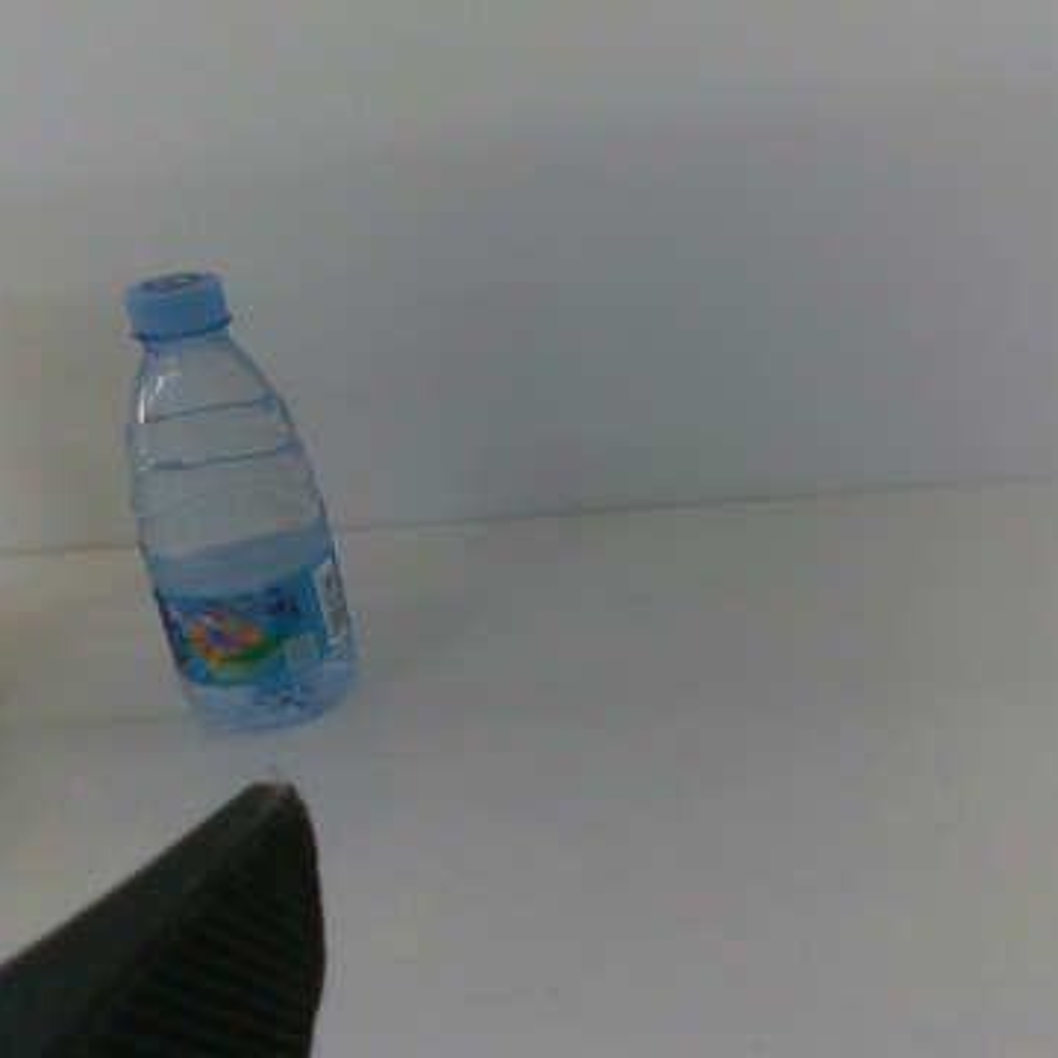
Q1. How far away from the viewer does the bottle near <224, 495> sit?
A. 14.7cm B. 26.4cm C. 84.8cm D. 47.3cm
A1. D

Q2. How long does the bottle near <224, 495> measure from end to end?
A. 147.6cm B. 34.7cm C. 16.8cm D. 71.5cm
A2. C

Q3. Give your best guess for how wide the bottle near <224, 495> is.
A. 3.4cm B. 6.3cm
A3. B

